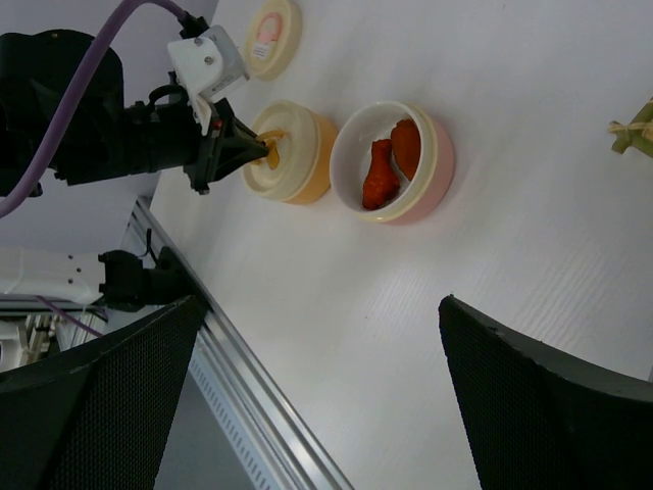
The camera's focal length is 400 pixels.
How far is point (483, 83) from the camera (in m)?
0.361
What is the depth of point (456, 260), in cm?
36.2
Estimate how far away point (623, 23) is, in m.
0.291
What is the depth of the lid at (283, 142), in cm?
44.5
